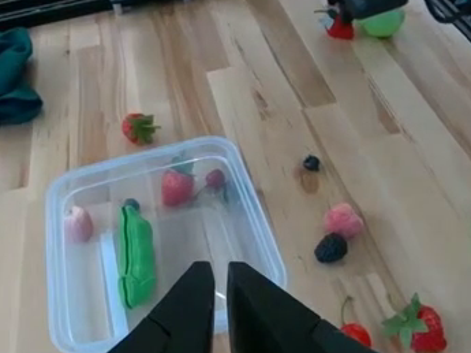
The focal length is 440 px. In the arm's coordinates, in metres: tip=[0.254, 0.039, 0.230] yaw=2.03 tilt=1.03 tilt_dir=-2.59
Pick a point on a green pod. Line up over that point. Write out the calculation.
Green pod: at (135, 229)
Going straight down, the gripper lands: below the picture
Offset right in the picture: about -0.091 m
Offset up in the picture: about 0.184 m
Picture right, in the arm's axes = (cos(yaw), sin(yaw)) = (cos(2.03), sin(2.03)) = (-0.443, 0.896)
Picture up, in the arm's axes = (-sin(yaw), cos(yaw)) = (-0.896, -0.443)
Move = offset right * picture right + offset up * picture up = -0.091 * (-0.443, 0.896) + 0.184 * (-0.896, -0.443) = (-0.125, -0.163) m
Goal = tip + move = (0.254, 0.039) + (-0.125, -0.163) = (0.129, -0.124) m
Distance to move = sqrt((-0.125)^2 + (-0.163)^2) = 0.205 m
Lined up already (within 0.02 m)? 0.205 >= 0.02, so no
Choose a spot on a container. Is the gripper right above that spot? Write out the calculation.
Container: at (215, 230)
Going straight down, the gripper lands: below the picture
Offset right in the picture: about -0.020 m
Offset up in the picture: about 0.194 m
Picture right, in the arm's axes = (cos(yaw), sin(yaw)) = (cos(2.03), sin(2.03)) = (-0.443, 0.896)
Picture up, in the arm's axes = (-sin(yaw), cos(yaw)) = (-0.896, -0.443)
Move = offset right * picture right + offset up * picture up = -0.020 * (-0.443, 0.896) + 0.194 * (-0.896, -0.443) = (-0.165, -0.104) m
Goal = tip + move = (0.254, 0.039) + (-0.165, -0.104) = (0.089, -0.065) m
Distance to move = sqrt((-0.165)^2 + (-0.104)^2) = 0.195 m
Lined up (within 0.02 m)? 0.195 >= 0.02, so no
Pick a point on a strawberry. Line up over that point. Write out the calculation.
Strawberry: at (138, 129)
Going straight down, the gripper lands: below the picture
Offset right in the picture: about -0.099 m
Offset up in the picture: about 0.326 m
Picture right, in the arm's axes = (cos(yaw), sin(yaw)) = (cos(2.03), sin(2.03)) = (-0.443, 0.896)
Picture up, in the arm's axes = (-sin(yaw), cos(yaw)) = (-0.896, -0.443)
Move = offset right * picture right + offset up * picture up = -0.099 * (-0.443, 0.896) + 0.326 * (-0.896, -0.443) = (-0.248, -0.233) m
Goal = tip + move = (0.254, 0.039) + (-0.248, -0.233) = (0.006, -0.194) m
Distance to move = sqrt((-0.248)^2 + (-0.233)^2) = 0.340 m
Lined up already (within 0.02 m)? 0.340 >= 0.02, so no
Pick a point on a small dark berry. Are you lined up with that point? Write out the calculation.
Small dark berry: at (329, 252)
Going straight down, the gripper lands: below the picture
Offset right in the picture: about 0.077 m
Offset up in the picture: about 0.152 m
Picture right, in the arm's axes = (cos(yaw), sin(yaw)) = (cos(2.03), sin(2.03)) = (-0.443, 0.896)
Picture up, in the arm's axes = (-sin(yaw), cos(yaw)) = (-0.896, -0.443)
Move = offset right * picture right + offset up * picture up = 0.077 * (-0.443, 0.896) + 0.152 * (-0.896, -0.443) = (-0.170, 0.002) m
Goal = tip + move = (0.254, 0.039) + (-0.170, 0.002) = (0.084, 0.041) m
Distance to move = sqrt((-0.170)^2 + 0.002^2) = 0.170 m
Lined up (within 0.02 m)? 0.170 >= 0.02, so no
